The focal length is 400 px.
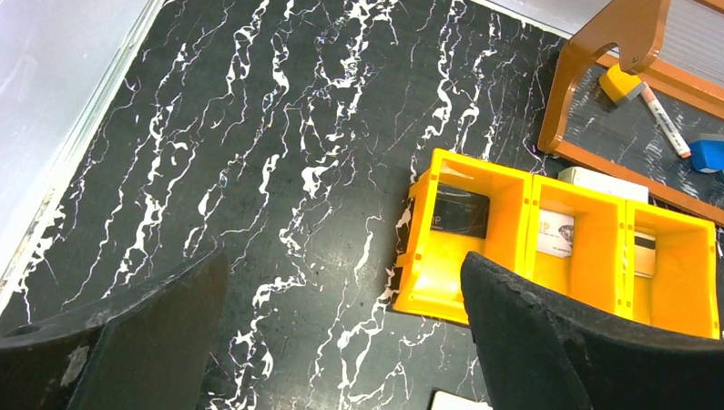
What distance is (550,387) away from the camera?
0.085 m

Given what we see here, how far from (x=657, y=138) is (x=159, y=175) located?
69.3cm

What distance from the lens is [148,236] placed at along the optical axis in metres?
0.435

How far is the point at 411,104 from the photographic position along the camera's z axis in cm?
53.5

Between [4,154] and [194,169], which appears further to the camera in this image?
[194,169]

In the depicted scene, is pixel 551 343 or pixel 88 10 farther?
pixel 88 10

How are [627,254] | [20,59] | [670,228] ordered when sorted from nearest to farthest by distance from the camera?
[20,59]
[627,254]
[670,228]

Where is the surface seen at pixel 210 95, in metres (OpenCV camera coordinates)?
(-0.189, -0.137, 0.485)

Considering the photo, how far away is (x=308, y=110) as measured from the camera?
505 mm

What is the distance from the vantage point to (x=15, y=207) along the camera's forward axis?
39.7cm

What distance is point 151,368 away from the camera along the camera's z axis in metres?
0.090

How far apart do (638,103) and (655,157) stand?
0.278ft

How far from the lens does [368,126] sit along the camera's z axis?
0.516 meters

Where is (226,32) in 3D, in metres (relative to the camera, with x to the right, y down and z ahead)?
(-0.178, -0.226, 0.509)

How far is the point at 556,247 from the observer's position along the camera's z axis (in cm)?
52.0

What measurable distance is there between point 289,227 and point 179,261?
128 mm

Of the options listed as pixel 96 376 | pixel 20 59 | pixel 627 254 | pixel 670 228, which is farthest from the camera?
pixel 670 228

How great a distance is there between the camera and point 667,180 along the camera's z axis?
0.581m

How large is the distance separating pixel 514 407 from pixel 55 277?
1.577 feet

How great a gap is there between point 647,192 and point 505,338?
54.7 cm

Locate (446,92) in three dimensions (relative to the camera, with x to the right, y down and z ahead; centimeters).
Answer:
(11.6, -15.5, 54.9)

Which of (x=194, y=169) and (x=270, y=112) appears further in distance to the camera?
(x=270, y=112)

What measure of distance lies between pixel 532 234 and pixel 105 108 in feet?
1.689
